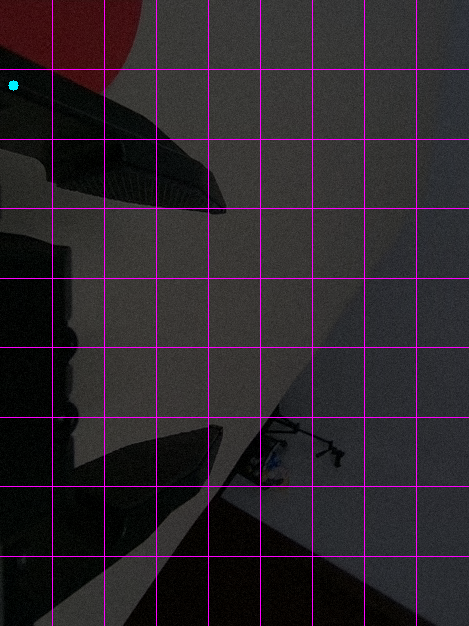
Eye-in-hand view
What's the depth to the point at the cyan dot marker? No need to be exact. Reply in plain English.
The point at the cyan dot marker sits about 0.06 metres away.
